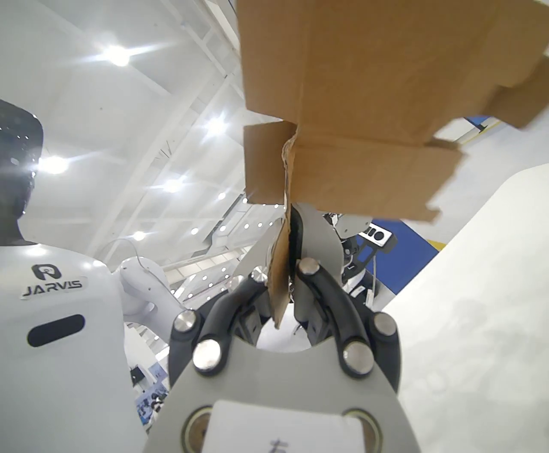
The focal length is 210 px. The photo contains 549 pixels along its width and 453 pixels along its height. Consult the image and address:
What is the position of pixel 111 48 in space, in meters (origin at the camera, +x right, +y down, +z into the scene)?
(-2.099, -2.105, 2.336)

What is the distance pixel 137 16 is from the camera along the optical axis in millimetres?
2313

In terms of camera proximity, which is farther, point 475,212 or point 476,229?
point 475,212

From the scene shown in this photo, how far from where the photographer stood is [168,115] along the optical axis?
3396 millimetres

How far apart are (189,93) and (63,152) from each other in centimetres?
206.3

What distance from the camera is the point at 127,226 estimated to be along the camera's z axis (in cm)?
412.7

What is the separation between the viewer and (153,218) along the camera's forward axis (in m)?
4.49

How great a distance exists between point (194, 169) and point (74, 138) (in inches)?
82.23

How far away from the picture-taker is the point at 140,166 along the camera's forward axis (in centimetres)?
347.6

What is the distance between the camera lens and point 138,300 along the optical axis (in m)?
0.45

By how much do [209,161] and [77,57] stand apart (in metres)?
2.68

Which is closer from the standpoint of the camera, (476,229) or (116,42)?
(476,229)

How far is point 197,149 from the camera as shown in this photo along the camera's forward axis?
4.25 meters

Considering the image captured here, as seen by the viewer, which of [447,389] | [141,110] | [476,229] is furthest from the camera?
[141,110]

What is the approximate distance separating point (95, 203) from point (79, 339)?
430.2cm

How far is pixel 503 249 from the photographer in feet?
1.33

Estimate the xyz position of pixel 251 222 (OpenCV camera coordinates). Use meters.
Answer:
(-0.914, 0.161, 7.021)

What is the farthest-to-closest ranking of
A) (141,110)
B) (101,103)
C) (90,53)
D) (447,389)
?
(141,110), (101,103), (90,53), (447,389)

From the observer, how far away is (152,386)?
3.96 m

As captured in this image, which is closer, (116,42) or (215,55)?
(116,42)

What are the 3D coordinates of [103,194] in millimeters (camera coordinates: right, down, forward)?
(-3034, -405, 3399)

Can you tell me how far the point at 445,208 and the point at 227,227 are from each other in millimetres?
5334

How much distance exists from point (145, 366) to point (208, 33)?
6401 mm
